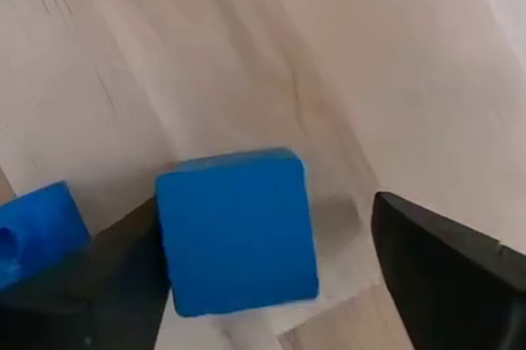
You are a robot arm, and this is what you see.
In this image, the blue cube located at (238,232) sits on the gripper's left.
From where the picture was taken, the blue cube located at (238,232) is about 86 mm away.
